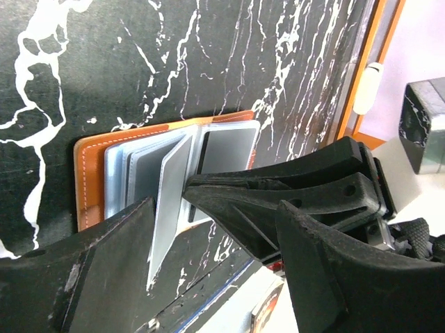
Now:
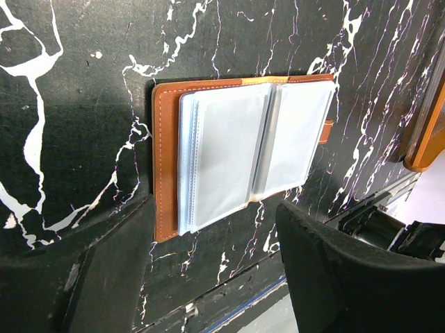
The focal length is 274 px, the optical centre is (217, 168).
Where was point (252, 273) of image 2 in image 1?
[205, 282]
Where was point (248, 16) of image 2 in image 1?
[208, 76]
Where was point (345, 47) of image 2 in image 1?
[277, 89]
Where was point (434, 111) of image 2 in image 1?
[341, 127]
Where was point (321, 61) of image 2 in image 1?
[261, 102]
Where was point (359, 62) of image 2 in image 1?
[287, 99]
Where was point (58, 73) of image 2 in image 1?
[59, 140]
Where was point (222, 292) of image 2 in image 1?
[180, 303]
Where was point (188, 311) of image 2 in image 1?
[150, 326]
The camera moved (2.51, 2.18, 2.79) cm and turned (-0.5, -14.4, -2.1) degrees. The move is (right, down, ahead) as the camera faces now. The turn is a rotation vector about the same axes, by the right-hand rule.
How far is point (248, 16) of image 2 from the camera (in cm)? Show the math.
Same point in image 1: (208, 76)
Lens distortion: small
With the camera's turn undone = (208, 76) rotated by (0.5, 14.4, 2.1) degrees = (281, 72)
Shift in y = 72 − 16 = 56 px
Pixels from centre = 72 − 168 = -96 px
Depth = (focal length × move down − pixels from centre × move ahead) / shift = (274 × 2.18 − (-96) × 2.79) / 56 = (597.32 − (-267.84)) / 56 = 865.16 / 56 = 15.4 cm
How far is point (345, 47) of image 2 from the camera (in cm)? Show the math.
Same point in image 1: (277, 89)
Lens distortion: small
With the camera's turn undone = (277, 89) rotated by (0.5, 14.4, 2.1) degrees = (359, 83)
Shift in y = 83 − 47 = 36 px
Pixels from centre = 83 − 168 = -85 px
Depth = (focal length × move down − pixels from centre × move ahead) / shift = (274 × 2.18 − (-85) × 2.79) / 36 = (597.32 − (-237.15)) / 36 = 834.47 / 36 = 23.2 cm
